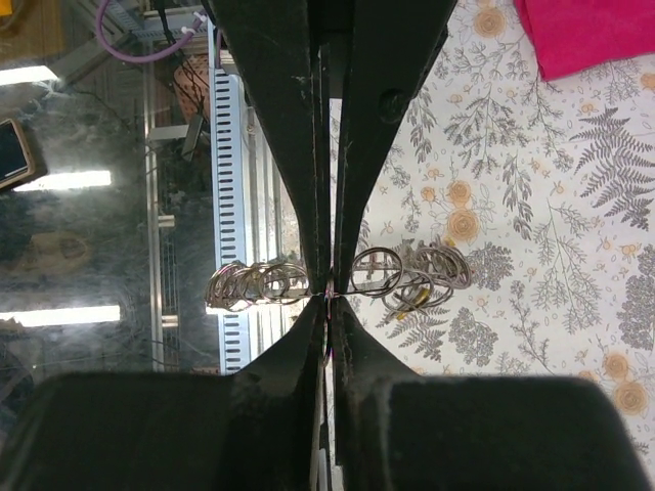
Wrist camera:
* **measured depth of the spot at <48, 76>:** 0.54 m
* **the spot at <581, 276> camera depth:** 0.49 m
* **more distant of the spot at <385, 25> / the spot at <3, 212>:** the spot at <3, 212>
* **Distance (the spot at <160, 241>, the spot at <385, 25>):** 0.50 m
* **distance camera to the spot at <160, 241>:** 0.52 m
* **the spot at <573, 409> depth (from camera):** 0.03 m
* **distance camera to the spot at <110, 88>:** 0.54 m
